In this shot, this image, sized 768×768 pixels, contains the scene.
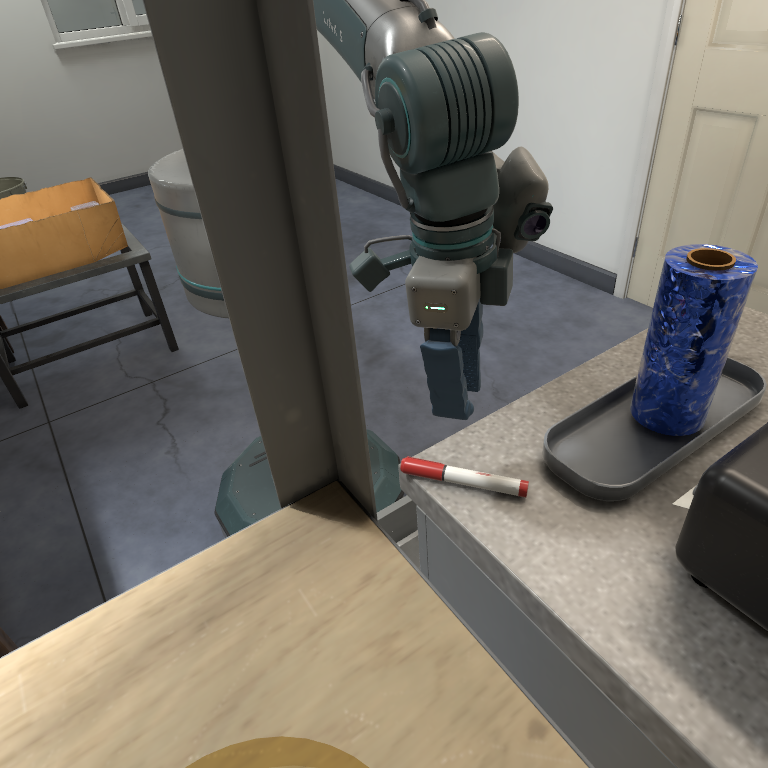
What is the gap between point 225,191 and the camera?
0.689 ft

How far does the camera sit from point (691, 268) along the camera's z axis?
542mm

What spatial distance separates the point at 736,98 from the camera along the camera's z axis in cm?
192.3

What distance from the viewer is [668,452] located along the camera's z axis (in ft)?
2.035

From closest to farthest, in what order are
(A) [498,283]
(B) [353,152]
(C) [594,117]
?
(A) [498,283] < (C) [594,117] < (B) [353,152]

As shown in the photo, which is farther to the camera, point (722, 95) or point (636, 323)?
point (636, 323)

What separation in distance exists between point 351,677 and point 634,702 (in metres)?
0.317

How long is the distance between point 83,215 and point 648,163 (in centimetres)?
217.8

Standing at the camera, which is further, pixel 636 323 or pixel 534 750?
pixel 636 323

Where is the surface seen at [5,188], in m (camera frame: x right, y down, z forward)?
(-2.518, -1.301, 3.801)

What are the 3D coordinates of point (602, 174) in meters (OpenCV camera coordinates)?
(0.941, -0.902, 2.459)

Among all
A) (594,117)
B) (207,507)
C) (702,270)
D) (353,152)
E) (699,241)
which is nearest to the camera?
(702,270)

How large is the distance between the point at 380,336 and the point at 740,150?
4.874ft

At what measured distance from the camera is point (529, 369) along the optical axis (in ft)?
7.317

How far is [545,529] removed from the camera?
21.83 inches

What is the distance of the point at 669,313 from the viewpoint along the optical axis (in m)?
0.565

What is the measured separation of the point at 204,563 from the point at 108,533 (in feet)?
5.474

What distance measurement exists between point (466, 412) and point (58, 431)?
6.861ft

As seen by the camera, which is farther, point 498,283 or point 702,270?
point 702,270

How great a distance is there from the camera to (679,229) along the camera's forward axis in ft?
7.459

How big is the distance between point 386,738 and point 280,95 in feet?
0.764

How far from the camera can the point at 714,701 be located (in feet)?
1.377

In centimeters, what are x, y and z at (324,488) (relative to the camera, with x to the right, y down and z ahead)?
(-3.2, 5.7, 31.0)
